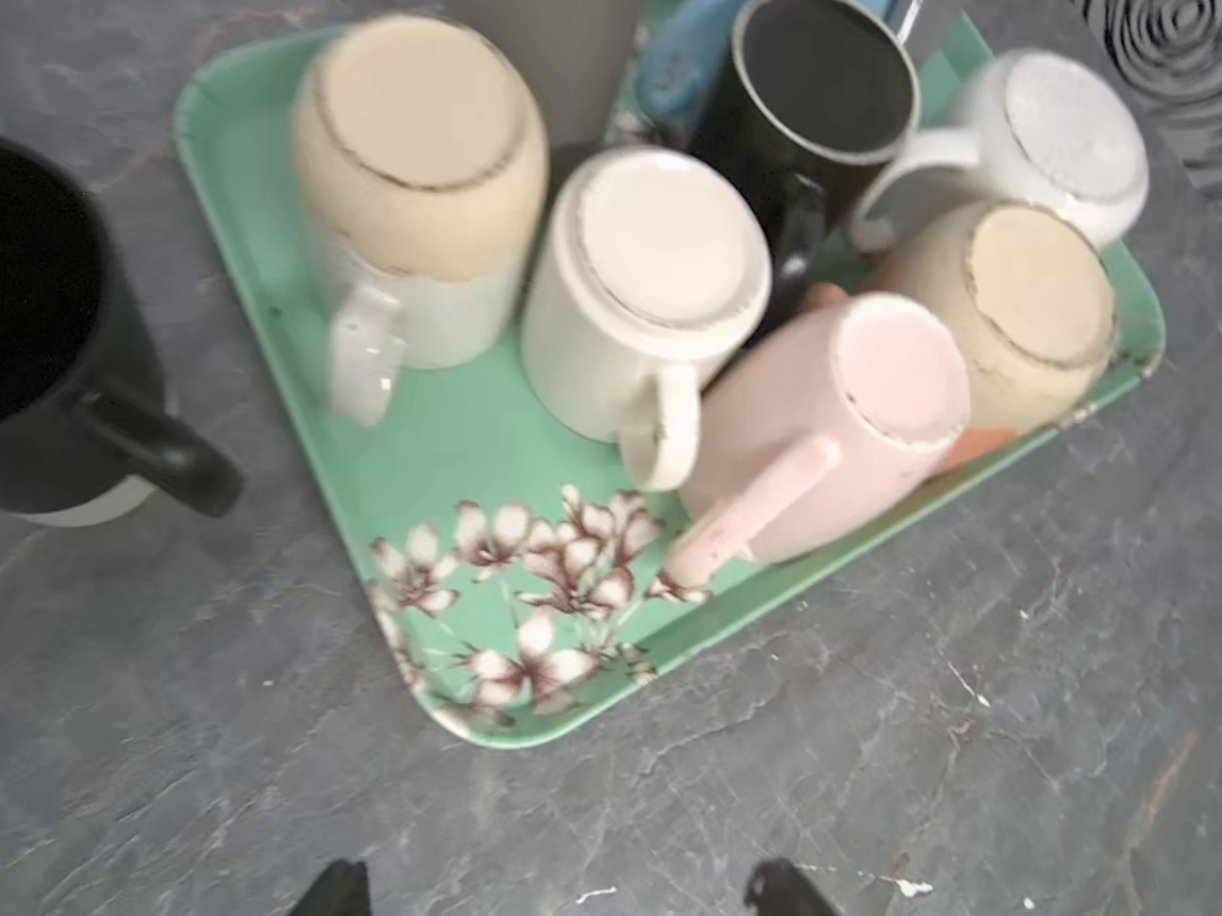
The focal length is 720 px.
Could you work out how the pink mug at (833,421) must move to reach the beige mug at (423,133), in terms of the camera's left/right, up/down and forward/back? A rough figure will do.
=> Left 13 cm, then up 9 cm, then back 0 cm
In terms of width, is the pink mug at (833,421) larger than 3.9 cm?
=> Yes
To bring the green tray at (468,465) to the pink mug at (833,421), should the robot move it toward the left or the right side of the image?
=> Right
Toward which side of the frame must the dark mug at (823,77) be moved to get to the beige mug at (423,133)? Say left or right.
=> Left
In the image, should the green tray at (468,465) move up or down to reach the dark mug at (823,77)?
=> Up
